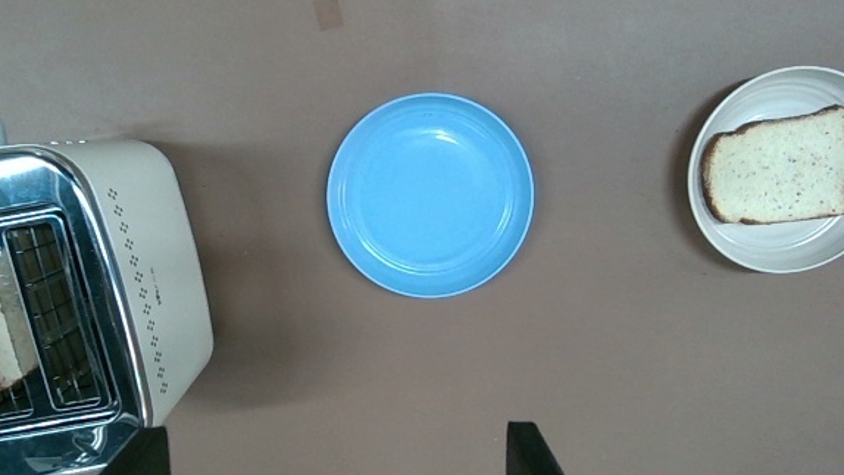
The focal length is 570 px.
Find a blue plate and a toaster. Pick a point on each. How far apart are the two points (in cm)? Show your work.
Blue plate: at (430, 181), depth ≈ 56.4 cm
Toaster: at (81, 221), depth ≈ 39.7 cm
Difference in the image plane ≈ 26.2 cm
Depth difference = 56.4 - 39.7 = 16.7 cm
Distance = √(difference in the image plane² + depth difference²) = √(26.2² + 16.7²) = 31.1 cm
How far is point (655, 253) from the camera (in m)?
0.581
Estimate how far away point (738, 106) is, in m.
0.548
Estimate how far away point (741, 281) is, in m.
0.585
